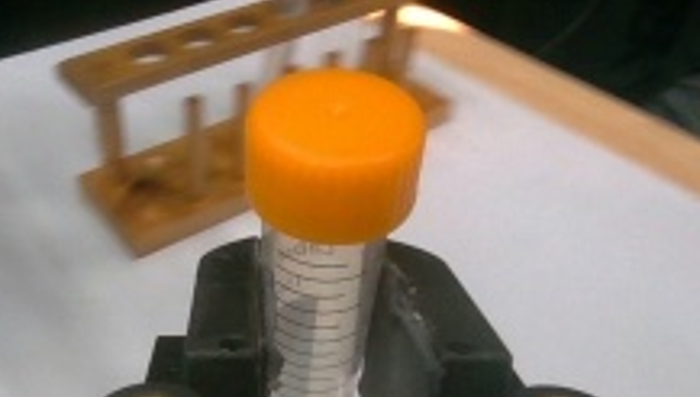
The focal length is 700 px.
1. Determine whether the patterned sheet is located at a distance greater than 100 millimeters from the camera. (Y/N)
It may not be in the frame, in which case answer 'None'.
None
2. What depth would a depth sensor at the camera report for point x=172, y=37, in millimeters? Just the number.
369
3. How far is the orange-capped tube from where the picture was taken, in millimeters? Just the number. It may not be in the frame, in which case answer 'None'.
78
